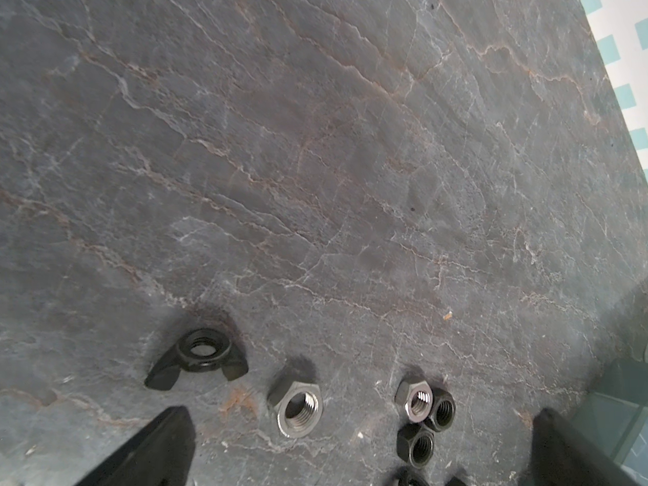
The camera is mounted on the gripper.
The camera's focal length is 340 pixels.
forward reach from the jaw tips to the silver nut at pixel [298, 407]: 5.5 centimeters
lateral correction for the silver nut at pixel [298, 407]: left
